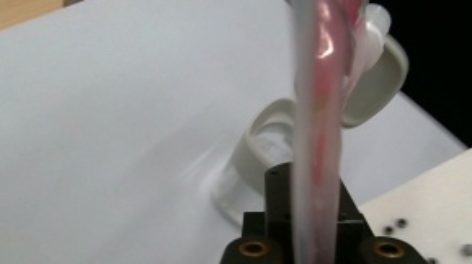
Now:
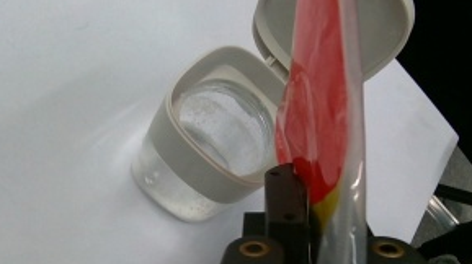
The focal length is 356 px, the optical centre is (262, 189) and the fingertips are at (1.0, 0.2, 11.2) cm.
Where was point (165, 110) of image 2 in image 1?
[246, 140]
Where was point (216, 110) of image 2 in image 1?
[271, 147]
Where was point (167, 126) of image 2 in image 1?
[248, 151]
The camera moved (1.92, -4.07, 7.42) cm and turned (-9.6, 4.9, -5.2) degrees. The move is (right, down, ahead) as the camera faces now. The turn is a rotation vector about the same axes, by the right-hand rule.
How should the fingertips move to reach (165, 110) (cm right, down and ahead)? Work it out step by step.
In image 1: (246, 140)
Lens distortion: small
Without the rotation = (246, 140) rotated by (9.6, -4.9, 5.2) degrees = (222, 74)
Parallax in x = 222 - 165 = 57 px
Pixels from centre = 222 - 262 = -40 px
Depth = (focal length · move right - pixels from centre · move ahead) / parallax = (356 · 1.92 - (-40) · 7.42) / 57 = (683.52 - (-296.8)) / 57 = 980.32 / 57 = 17.2 cm
Right of the camera = (x - centre x) · depth / focal length = (165 - 262) · 17.2 / 356 = -4.7 cm
Down from the camera = (y - centre y) · depth / focal length = (110 - 189) · 17.2 / 356 = -3.8 cm
Offset = (right, down, depth) - fingertips = (-4.7, -3.8, 17.2) - (1.0, 0.2, 11.2) = (-5.7, -4.0, 6.0) cm
Is that point where the fingertips would close? no
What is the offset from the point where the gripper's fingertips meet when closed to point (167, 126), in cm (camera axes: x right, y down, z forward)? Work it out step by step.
In image 1: (248, 151)
Lens distortion: small
Without the rotation = (248, 151) rotated by (9.6, -4.9, 5.2) degrees = (223, 86)
Parallax in x = 223 - 167 = 56 px
Pixels from centre = 223 - 262 = -39 px
Depth = (focal length · move right - pixels from centre · move ahead) / parallax = (356 · 1.92 - (-39) · 7.42) / 56 = (683.52 - (-289.38)) / 56 = 972.9 / 56 = 17.4 cm
Right of the camera = (x - centre x) · depth / focal length = (167 - 262) · 17.4 / 356 = -4.6 cm
Down from the camera = (y - centre y) · depth / focal length = (126 - 189) · 17.4 / 356 = -3.1 cm
Offset = (right, down, depth) - fingertips = (-4.6, -3.1, 17.4) - (1.0, 0.2, 11.2) = (-5.6, -3.3, 6.2) cm
Is that point where the fingertips would close? no
